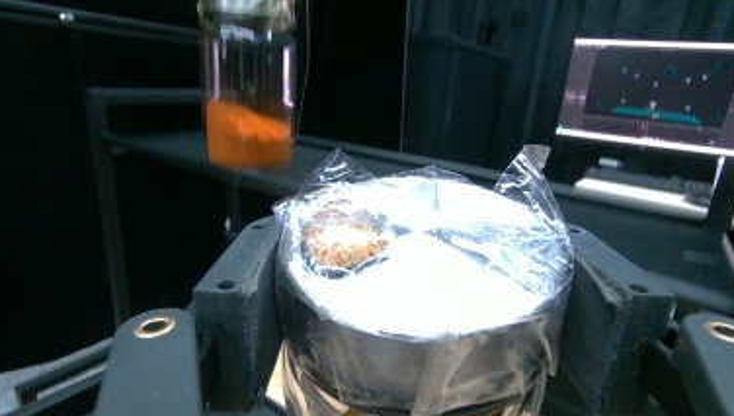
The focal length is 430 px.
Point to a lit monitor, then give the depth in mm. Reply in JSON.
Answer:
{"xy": [668, 92], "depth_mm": 1615}

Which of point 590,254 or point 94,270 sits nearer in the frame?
point 590,254

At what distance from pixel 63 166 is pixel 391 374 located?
1.266 metres

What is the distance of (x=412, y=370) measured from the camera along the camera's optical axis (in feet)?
0.222

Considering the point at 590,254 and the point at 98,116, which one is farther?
the point at 98,116

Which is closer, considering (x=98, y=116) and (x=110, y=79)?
(x=98, y=116)

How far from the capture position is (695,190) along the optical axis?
146.6 cm

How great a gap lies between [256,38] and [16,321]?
1213 mm

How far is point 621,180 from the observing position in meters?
1.517

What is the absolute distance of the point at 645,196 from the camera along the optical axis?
136.6 cm

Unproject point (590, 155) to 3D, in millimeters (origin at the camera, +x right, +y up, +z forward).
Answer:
(1060, 250, 1989)

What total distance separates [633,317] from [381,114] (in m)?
1.335

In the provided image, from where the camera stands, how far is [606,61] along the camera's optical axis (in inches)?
67.42

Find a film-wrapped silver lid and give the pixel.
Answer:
(420, 274)

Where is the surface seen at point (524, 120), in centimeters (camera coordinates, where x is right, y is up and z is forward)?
(80.4, 44.9, 215.9)

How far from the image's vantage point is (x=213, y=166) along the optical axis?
0.268 metres

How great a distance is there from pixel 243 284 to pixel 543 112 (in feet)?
7.473

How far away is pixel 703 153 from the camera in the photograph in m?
1.576

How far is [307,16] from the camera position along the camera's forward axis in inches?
53.39
